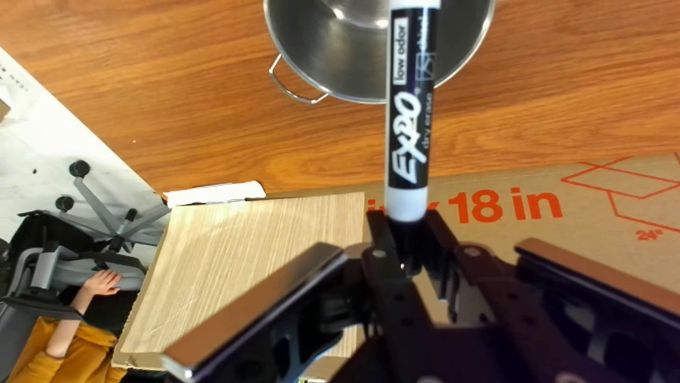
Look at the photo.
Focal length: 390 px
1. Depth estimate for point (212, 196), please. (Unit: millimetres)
419
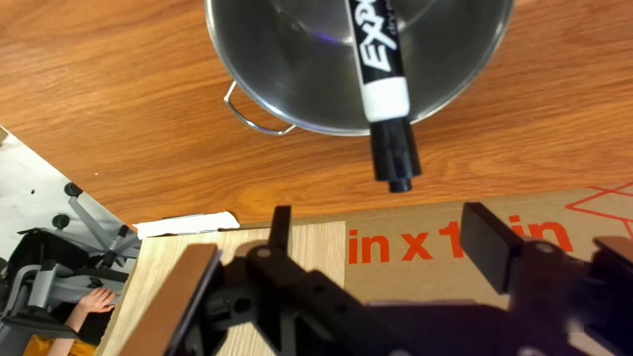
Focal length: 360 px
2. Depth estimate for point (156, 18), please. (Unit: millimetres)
201
